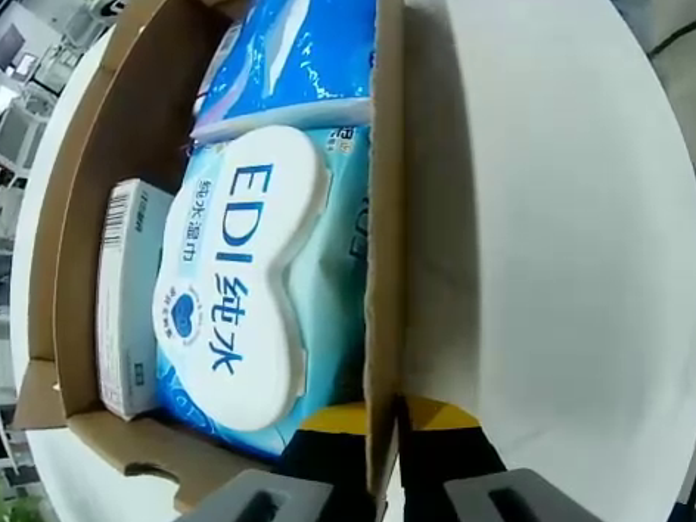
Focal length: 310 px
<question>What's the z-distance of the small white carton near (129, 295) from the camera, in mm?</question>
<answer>roughly 121 millimeters</answer>
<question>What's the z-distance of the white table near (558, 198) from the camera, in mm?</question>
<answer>roughly 125 millimeters</answer>
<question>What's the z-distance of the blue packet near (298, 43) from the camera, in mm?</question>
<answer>roughly 118 millimeters</answer>
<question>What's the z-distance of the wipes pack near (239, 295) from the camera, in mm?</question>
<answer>roughly 98 millimeters</answer>
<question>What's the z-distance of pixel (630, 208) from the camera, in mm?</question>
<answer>roughly 111 millimeters</answer>
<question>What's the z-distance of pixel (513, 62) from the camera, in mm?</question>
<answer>roughly 141 millimeters</answer>
